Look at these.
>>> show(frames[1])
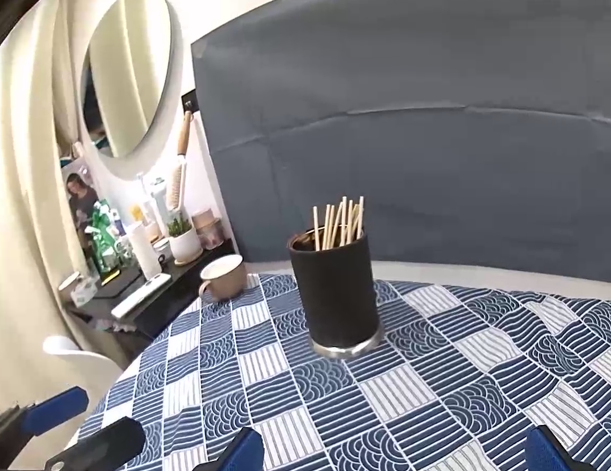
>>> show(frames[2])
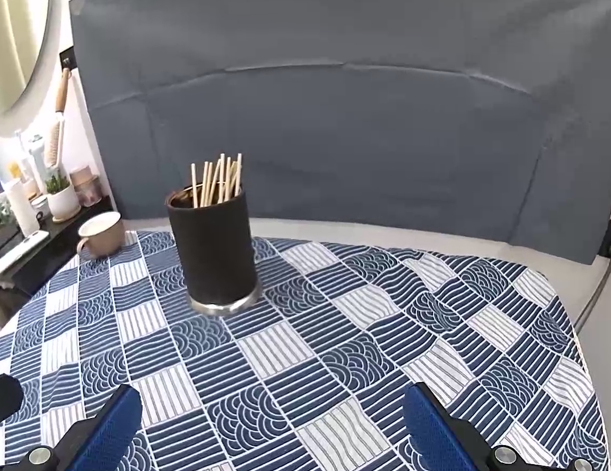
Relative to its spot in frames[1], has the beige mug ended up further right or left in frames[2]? left
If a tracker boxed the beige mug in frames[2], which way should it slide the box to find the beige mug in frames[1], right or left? right
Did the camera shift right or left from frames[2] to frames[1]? left
